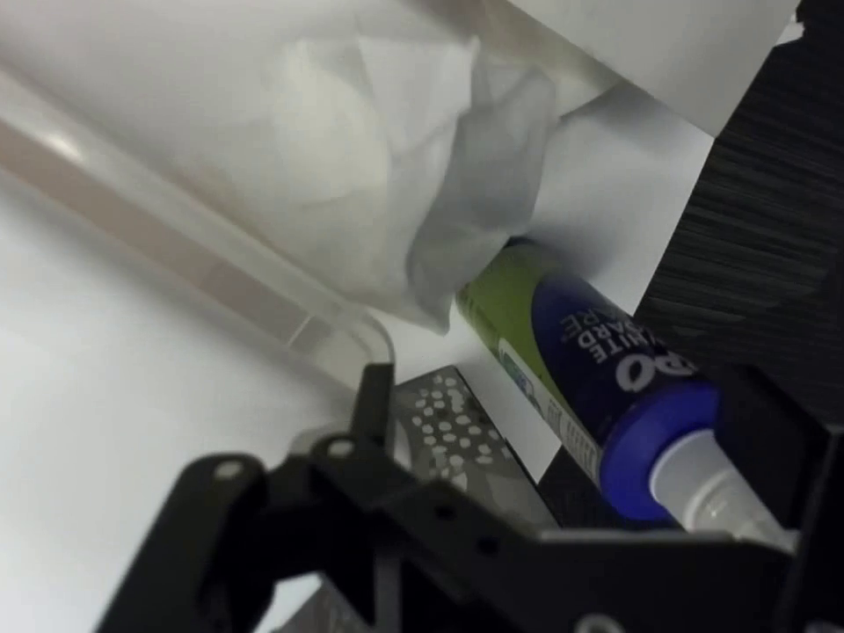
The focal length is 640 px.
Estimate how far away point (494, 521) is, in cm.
9.1
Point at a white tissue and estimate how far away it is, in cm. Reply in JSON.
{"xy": [360, 207], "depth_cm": 26.4}
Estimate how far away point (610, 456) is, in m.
0.197
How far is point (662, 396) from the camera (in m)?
0.194
